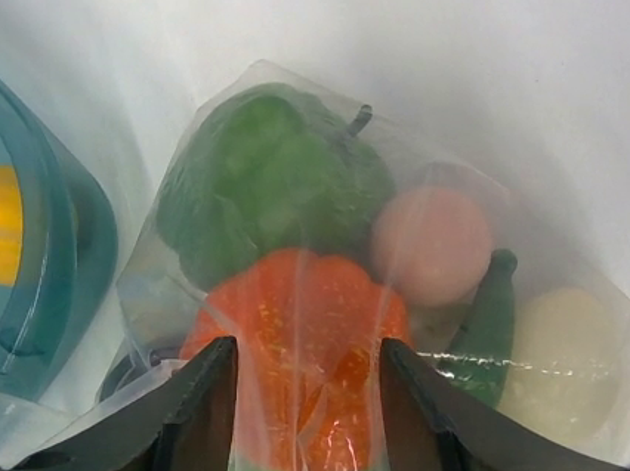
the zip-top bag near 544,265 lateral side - Right.
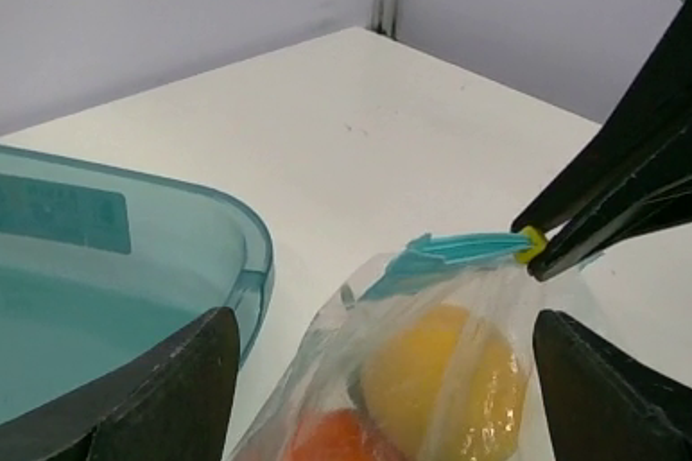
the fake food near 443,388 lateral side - Right.
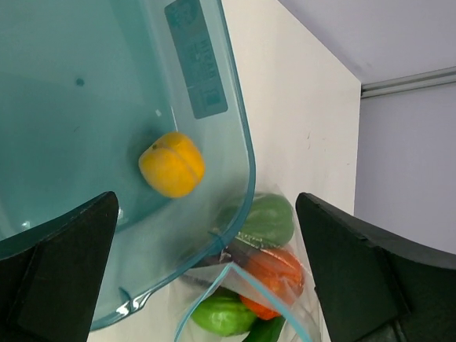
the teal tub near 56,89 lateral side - Left.
